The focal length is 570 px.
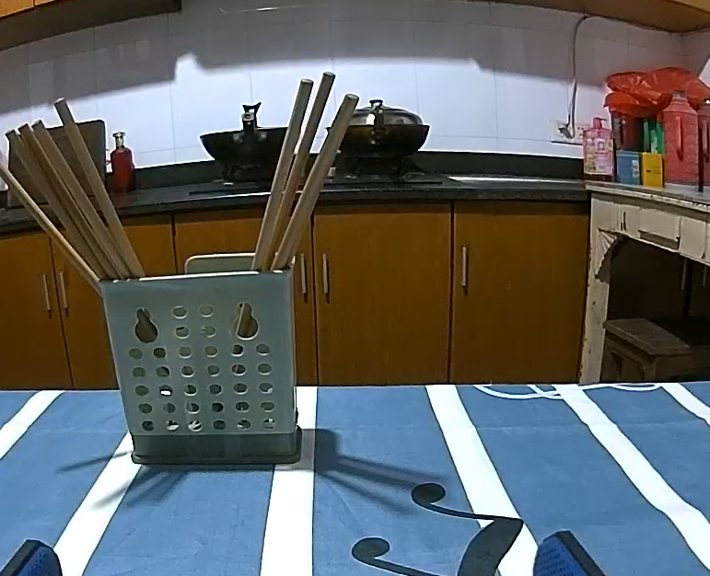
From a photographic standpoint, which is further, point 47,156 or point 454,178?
point 454,178

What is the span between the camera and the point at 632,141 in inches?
76.71

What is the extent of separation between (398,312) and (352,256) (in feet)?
0.669

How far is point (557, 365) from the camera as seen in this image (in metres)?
1.647

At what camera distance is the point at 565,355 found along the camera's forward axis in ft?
5.373

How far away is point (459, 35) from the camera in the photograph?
6.469ft

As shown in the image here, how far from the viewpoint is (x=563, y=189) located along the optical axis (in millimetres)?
1549

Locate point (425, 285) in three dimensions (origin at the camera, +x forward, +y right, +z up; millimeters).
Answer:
(1573, 196, 9)

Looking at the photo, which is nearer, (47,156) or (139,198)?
(47,156)

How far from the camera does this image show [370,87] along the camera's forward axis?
1999 millimetres

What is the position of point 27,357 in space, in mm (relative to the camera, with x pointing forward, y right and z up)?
(1556, -1020, -189)

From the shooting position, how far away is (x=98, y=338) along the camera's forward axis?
155.7 cm

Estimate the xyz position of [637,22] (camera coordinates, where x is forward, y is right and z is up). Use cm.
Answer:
(194.0, 116.1, 112.2)

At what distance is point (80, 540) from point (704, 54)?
250.4 cm

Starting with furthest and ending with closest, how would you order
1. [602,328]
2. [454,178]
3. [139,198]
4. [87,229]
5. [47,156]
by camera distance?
[454,178] → [139,198] → [602,328] → [87,229] → [47,156]

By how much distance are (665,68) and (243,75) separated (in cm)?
164.6

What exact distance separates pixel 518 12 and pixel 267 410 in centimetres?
207.8

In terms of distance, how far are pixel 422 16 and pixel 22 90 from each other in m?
1.573

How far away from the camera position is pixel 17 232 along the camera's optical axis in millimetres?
1472

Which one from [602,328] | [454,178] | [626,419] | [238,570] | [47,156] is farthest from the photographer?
[454,178]

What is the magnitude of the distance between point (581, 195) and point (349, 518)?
1.419 m

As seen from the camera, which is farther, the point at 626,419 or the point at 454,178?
the point at 454,178

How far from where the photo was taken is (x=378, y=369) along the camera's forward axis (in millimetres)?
1627
